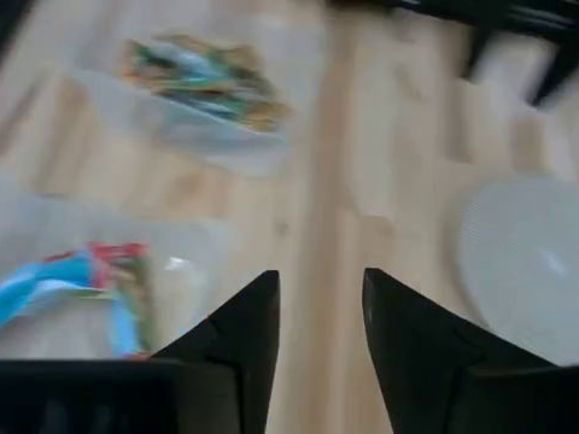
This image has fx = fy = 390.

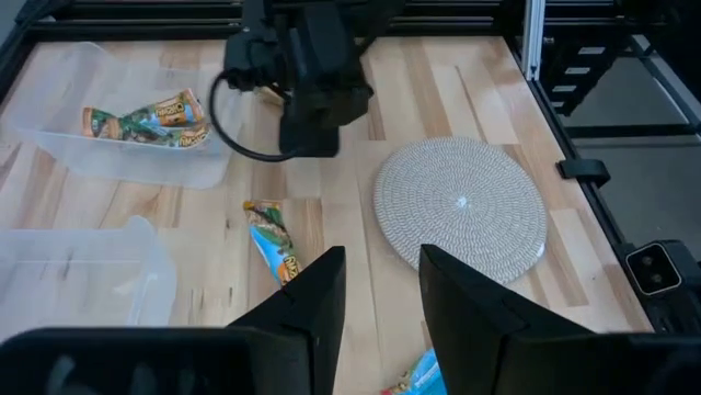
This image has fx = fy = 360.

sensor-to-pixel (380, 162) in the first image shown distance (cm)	39.3
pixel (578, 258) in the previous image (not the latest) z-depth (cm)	37.2
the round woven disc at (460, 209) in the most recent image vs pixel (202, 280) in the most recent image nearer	pixel (202, 280) in the most recent image
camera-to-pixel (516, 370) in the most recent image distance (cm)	5.5
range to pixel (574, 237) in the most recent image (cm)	40.1
